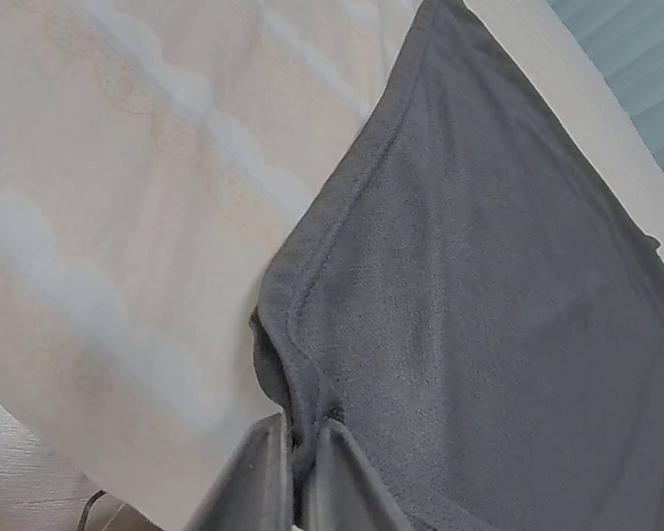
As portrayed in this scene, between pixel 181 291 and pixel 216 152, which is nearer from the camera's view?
pixel 181 291

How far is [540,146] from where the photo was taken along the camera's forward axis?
0.31 meters

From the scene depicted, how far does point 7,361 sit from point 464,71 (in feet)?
1.07

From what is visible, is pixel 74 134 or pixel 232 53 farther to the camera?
pixel 232 53

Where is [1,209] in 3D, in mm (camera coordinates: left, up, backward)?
(91, 13, -87)

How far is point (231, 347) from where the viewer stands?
4.57 inches

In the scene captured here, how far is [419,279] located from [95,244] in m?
0.12

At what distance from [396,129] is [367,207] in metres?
0.06

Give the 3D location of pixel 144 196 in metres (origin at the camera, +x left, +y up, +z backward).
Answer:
(0.057, 0.021, -0.112)

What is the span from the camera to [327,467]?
0.08 meters

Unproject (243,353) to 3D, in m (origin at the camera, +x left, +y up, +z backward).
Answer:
(0.026, -0.027, -0.118)

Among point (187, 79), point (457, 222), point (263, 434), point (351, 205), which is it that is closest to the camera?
point (263, 434)

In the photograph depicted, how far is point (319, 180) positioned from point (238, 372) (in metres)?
0.08

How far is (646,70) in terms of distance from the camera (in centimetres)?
121.9

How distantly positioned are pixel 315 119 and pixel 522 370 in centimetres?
16.2

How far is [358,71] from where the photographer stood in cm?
20.1

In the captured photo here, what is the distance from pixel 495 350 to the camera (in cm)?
18.6

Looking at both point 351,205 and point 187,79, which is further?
point 351,205

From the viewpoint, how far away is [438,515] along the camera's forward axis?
136 mm

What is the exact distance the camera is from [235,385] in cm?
11.3

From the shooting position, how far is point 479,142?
0.24 m

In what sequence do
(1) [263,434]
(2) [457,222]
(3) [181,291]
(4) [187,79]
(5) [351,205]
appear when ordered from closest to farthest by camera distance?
(1) [263,434], (3) [181,291], (4) [187,79], (5) [351,205], (2) [457,222]

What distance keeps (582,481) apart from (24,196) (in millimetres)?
300
